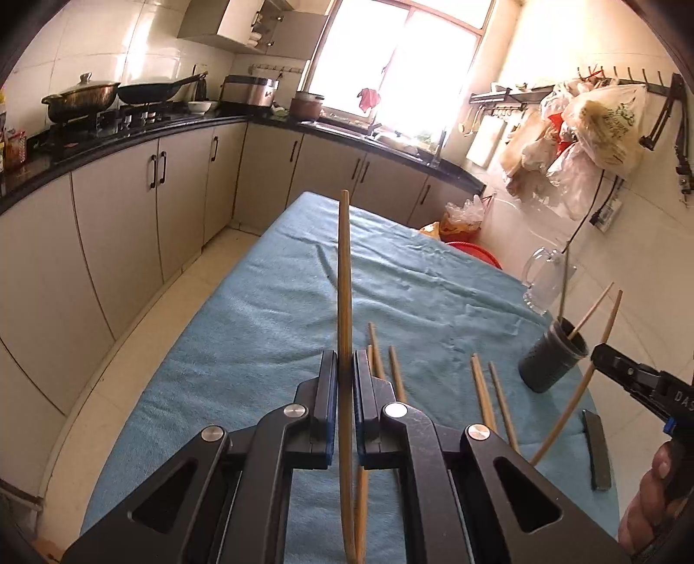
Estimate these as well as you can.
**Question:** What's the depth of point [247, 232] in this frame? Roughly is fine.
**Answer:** About 1710 mm.

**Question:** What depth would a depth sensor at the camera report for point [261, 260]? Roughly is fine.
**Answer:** About 347 mm.

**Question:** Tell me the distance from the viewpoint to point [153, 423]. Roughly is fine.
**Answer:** About 147 mm.

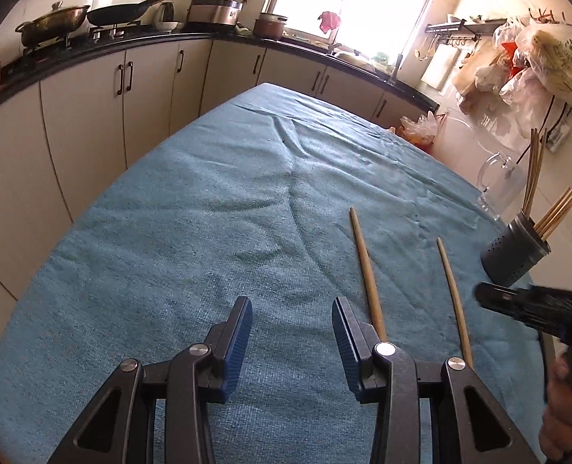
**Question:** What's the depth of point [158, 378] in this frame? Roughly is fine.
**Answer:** About 63 mm.

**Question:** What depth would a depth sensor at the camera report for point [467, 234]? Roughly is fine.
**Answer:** About 308 mm.

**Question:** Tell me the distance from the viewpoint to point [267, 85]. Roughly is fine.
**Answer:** About 481 mm.

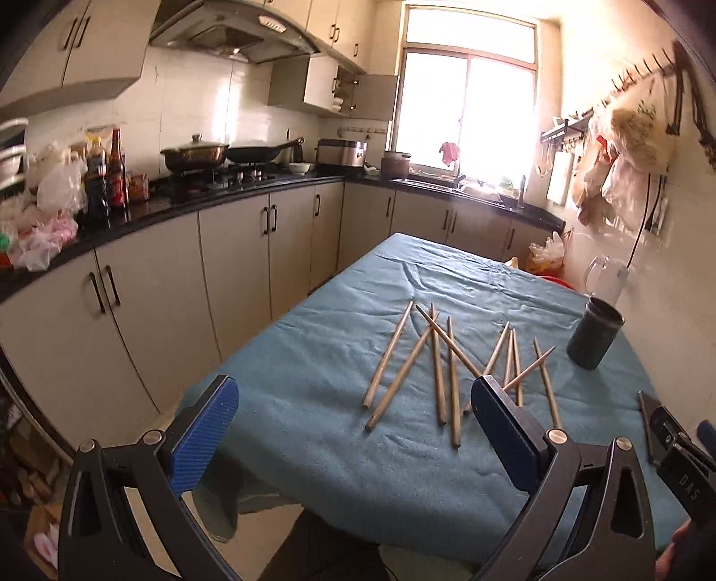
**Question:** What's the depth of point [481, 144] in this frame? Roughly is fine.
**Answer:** About 1769 mm.

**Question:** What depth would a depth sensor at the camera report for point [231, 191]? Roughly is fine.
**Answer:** About 915 mm.

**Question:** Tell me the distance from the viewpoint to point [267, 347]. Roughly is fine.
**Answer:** About 312 mm.

